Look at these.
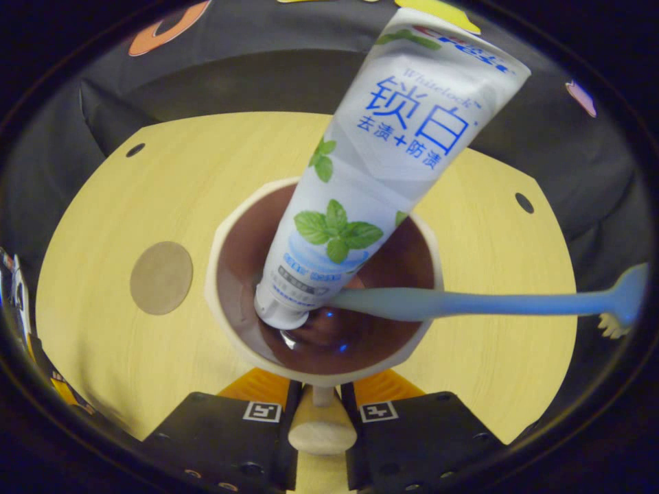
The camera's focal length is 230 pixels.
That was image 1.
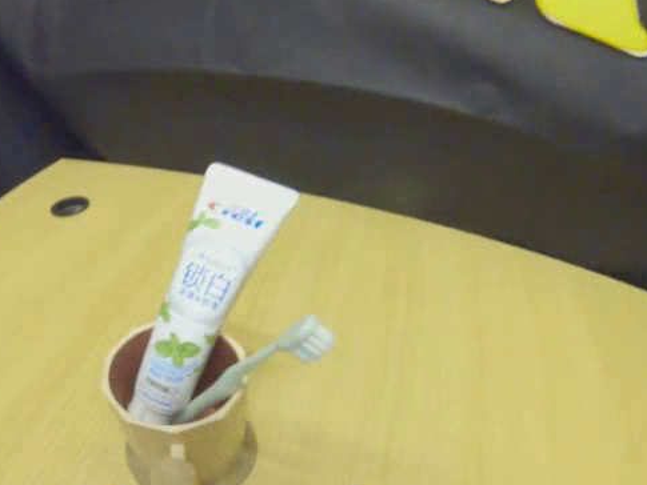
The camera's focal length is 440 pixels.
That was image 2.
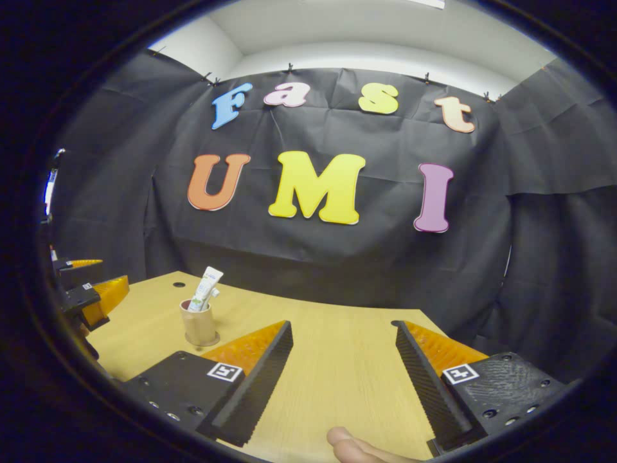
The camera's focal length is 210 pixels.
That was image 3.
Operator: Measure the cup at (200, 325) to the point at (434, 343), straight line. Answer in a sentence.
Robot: Between the cup at (200, 325) and the point at (434, 343), the distance is 43.7 centimeters.
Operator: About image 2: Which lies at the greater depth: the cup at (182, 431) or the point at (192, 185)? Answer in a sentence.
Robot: In terms of distance to the camera, between the cup at (182, 431) and the point at (192, 185) the larger belongs to the point at (192, 185).
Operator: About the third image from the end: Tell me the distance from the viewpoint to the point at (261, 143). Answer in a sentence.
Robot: The distance from the camera to the point at (261, 143) is 23.7 centimeters.
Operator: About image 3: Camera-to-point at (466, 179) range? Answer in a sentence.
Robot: The point at (466, 179) lies at roughly 60.6 centimeters from the camera.
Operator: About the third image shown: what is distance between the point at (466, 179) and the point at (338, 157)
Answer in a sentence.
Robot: Going straight from the point at (466, 179) to the point at (338, 157) covers 52.4 centimeters.
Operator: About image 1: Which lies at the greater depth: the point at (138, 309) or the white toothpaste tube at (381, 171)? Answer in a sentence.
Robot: Given the point at (138, 309) and the white toothpaste tube at (381, 171), the farther one from the lens is the point at (138, 309).
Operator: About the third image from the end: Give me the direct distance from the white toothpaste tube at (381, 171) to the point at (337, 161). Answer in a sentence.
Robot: The estimated distance from the point at (337, 161) to the white toothpaste tube at (381, 171) is 1.2 centimeters.
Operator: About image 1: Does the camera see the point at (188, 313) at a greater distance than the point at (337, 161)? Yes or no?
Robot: Yes.
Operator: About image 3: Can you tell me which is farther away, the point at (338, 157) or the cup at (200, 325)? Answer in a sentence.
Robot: When the point at (338, 157) and the cup at (200, 325) are compared by camera distance, the farther is the point at (338, 157).
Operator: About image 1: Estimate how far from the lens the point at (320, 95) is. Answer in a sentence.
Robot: By my estimate, the point at (320, 95) is 29.3 centimeters from the camera.
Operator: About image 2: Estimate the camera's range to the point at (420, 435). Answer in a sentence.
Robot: From the lens, the point at (420, 435) is about 28.3 centimeters away.
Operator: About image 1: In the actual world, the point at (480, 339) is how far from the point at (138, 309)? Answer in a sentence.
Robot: The distance separating the point at (480, 339) and the point at (138, 309) is roughly 31.5 centimeters.
